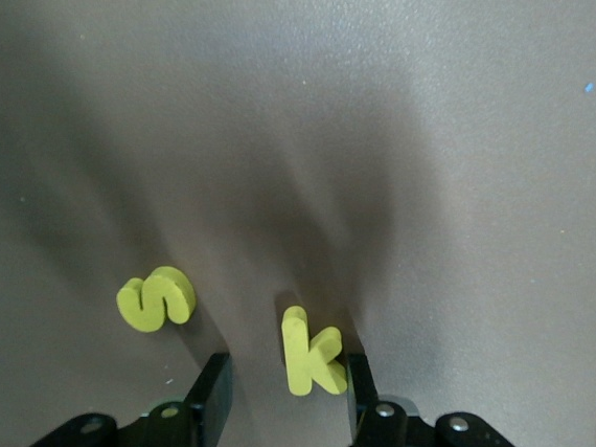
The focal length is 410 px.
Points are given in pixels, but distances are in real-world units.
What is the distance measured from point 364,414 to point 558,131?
0.348 ft

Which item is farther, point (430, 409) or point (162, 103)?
point (430, 409)

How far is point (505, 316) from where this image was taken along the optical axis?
14.6cm

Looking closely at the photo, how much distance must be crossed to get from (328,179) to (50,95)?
94 mm

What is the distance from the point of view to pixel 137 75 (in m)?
0.13

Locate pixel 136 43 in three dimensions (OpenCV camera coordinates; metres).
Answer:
(-0.050, -0.055, 0.126)

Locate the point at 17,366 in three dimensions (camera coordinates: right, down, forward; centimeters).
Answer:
(-11.3, 5.8, 16.6)

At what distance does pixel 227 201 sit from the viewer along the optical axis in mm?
139

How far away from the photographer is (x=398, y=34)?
120 mm

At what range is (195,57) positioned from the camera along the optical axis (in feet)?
0.41

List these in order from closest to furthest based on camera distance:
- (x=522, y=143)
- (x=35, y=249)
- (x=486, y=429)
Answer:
1. (x=486, y=429)
2. (x=522, y=143)
3. (x=35, y=249)

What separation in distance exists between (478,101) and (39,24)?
13.7cm

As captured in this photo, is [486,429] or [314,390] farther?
[314,390]

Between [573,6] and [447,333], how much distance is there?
0.11m

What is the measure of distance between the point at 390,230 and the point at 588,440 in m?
0.12

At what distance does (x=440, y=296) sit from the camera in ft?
0.48

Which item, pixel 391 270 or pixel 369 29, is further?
pixel 391 270

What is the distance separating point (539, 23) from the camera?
0.12m

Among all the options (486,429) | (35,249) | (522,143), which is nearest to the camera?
(486,429)

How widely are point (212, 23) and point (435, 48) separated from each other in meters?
0.07

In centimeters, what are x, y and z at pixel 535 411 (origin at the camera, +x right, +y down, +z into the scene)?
(9.6, 7.6, 15.8)

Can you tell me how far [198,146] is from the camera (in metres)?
0.13

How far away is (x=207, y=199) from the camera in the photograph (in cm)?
14.0
